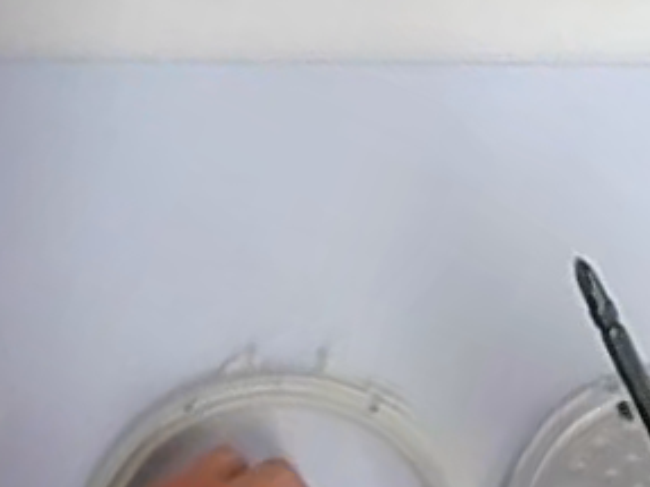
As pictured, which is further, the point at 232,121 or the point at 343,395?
the point at 232,121

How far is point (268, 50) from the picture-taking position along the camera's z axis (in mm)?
770

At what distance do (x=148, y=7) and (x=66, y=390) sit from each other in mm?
212

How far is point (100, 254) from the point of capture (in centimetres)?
75.0

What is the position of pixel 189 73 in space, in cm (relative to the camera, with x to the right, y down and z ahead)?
(-7.4, -9.3, 76.2)

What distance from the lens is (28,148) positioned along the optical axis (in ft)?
2.42

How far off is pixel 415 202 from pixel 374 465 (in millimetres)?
192

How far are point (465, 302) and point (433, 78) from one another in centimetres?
13.1

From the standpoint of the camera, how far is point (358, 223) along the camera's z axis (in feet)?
2.54

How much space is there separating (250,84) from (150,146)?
6.6 cm

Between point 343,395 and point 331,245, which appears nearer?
point 343,395

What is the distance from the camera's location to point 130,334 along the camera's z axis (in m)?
0.75

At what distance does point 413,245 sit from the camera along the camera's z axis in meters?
0.78

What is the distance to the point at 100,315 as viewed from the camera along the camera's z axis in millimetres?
749

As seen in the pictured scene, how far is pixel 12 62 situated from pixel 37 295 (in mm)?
123

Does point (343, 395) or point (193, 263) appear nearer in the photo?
point (343, 395)

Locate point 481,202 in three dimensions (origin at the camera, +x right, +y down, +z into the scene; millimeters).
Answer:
(91, -24, 781)

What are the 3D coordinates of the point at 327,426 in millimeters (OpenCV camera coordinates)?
(1, 89, 648)

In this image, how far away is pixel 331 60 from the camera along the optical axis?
0.78 m

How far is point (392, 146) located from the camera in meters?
0.78

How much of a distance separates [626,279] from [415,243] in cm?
12.8
